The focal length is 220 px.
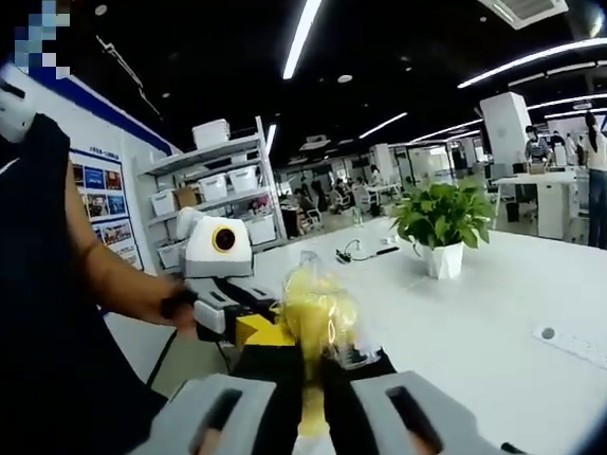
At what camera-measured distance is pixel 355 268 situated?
985 millimetres

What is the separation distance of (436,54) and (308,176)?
163.01 inches

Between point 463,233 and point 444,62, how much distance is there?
3520 mm

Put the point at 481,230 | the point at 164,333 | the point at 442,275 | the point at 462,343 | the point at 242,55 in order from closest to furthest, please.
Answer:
1. the point at 462,343
2. the point at 481,230
3. the point at 442,275
4. the point at 164,333
5. the point at 242,55

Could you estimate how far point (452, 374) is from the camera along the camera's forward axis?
290 millimetres

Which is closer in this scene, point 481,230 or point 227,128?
point 481,230

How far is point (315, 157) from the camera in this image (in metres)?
5.57

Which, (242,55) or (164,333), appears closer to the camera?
(164,333)

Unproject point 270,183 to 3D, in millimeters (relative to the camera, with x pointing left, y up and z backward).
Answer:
(322, 421, -2101)

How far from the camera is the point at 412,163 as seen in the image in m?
4.77

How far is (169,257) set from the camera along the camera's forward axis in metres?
2.02

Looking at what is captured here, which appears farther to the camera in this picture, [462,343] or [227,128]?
[227,128]

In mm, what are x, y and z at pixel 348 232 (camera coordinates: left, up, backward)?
(-350, -37, -1716)

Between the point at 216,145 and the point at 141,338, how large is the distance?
6.640 ft

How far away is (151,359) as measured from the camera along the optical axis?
4.638ft

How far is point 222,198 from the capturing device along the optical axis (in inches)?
83.47

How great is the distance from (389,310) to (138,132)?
10.095 feet

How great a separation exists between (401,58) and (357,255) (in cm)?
307.2

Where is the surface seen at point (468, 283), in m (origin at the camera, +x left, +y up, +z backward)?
(-0.536, -0.185, -0.563)

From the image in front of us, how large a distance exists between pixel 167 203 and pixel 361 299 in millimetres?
2145

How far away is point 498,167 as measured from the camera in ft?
10.25

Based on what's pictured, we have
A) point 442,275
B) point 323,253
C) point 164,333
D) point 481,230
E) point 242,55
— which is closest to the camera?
point 481,230

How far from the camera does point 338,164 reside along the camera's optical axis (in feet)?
18.34
